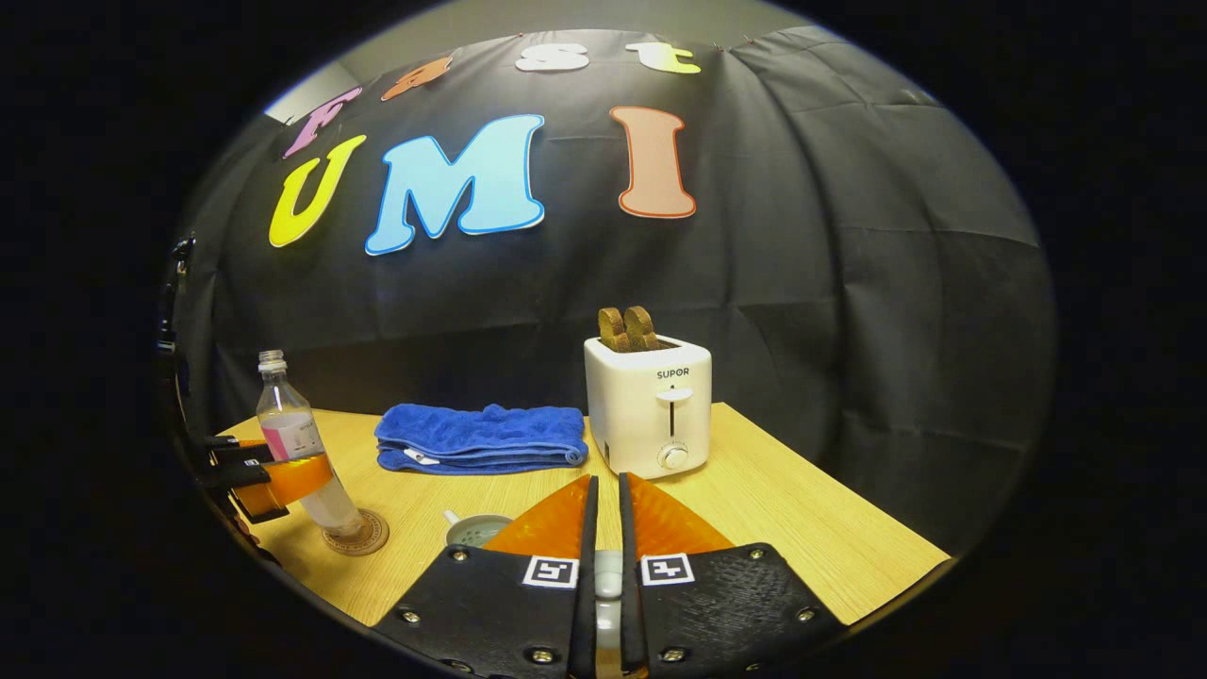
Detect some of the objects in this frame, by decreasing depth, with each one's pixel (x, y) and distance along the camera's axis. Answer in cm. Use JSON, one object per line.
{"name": "colorful letter cutout", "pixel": [655, 190], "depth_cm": 49.7}
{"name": "colorful letter cutout", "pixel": [496, 160], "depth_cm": 43.0}
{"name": "toasted bread slice", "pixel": [638, 326], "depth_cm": 38.7}
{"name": "blue towel", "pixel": [495, 438], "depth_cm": 37.9}
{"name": "toasted bread slice", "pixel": [613, 334], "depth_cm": 37.7}
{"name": "white toaster", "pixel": [649, 413], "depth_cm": 29.8}

